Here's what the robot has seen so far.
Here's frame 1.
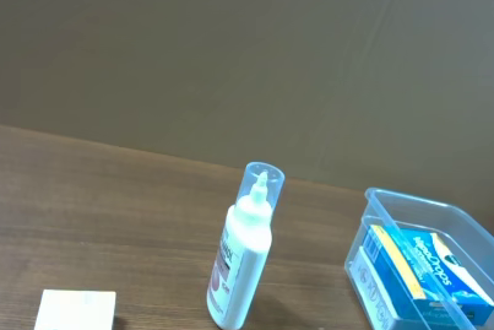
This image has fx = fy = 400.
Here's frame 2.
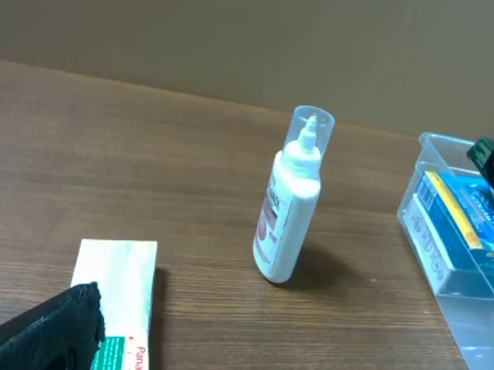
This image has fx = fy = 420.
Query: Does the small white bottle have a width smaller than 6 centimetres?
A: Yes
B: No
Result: A
